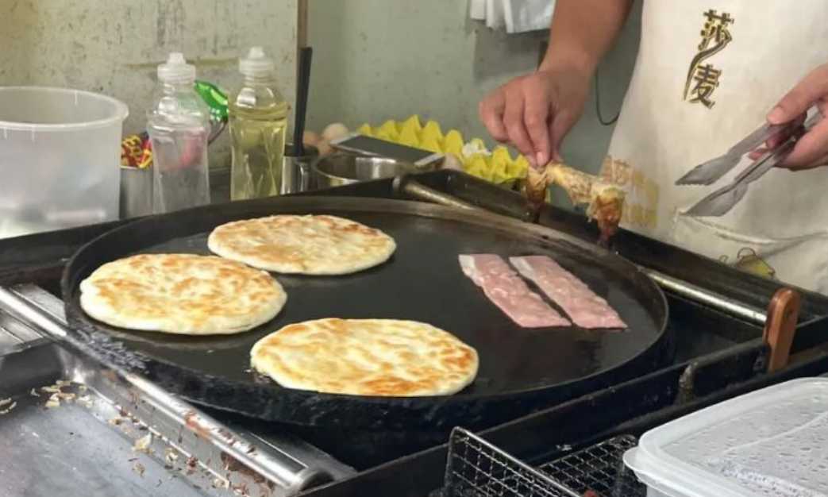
Between the clear water bottle near (178, 139) and the flatbread on griddle near (366, 358), how far is it (centimeters)?
46
Estimate how far from the lens the oil bottle with yellow oil near (257, 129) is. (in centimeters)
185
distance from camera to the metal tongs near (750, 172) (centimeters)?
155
Along the viewing direction, how far away is the black round griddle near (385, 297) (centimeters)?
156
What's the straight distance from the metal tongs near (750, 172) over to the yellow egg carton near (453, 146) (centimeters)?
65
depth of the spot at (56, 167)
(in centimeters)
165
